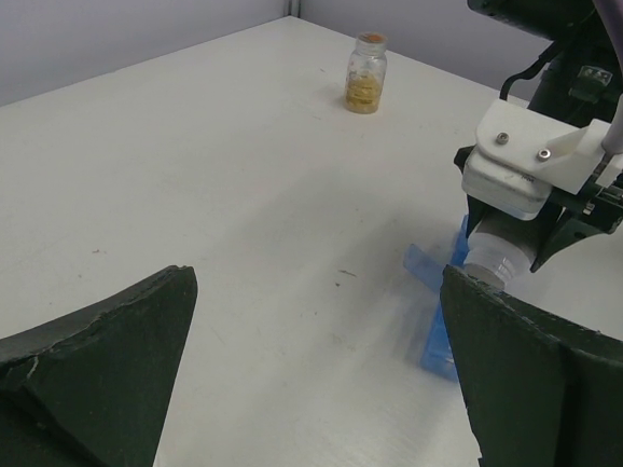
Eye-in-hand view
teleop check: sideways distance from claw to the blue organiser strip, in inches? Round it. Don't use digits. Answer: right by three inches
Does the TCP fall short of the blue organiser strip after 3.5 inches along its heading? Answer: no
